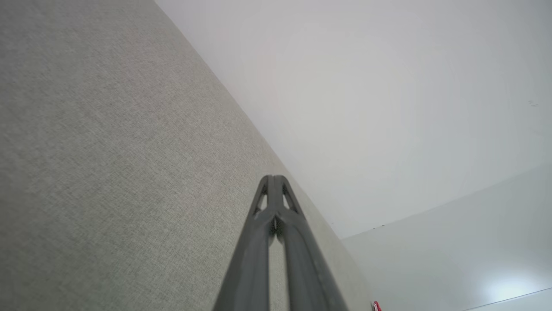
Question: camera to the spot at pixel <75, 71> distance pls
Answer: 17.2 centimeters.

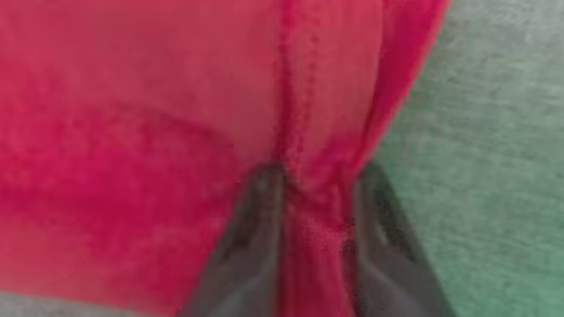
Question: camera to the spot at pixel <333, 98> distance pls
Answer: 8.5 centimeters.

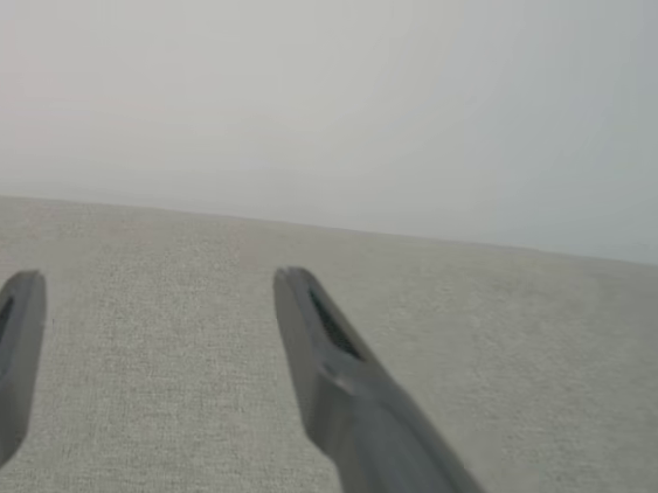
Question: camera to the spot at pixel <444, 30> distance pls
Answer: 64.1 centimeters.

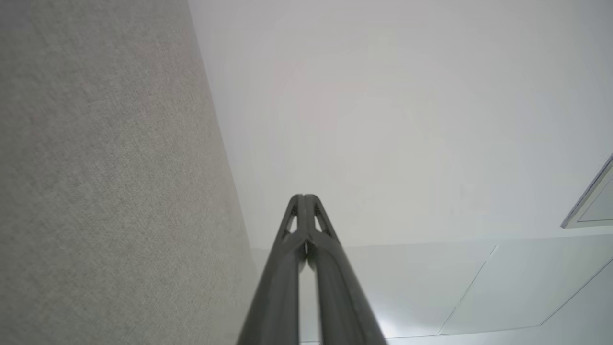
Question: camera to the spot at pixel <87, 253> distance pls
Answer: 13.7 centimeters.

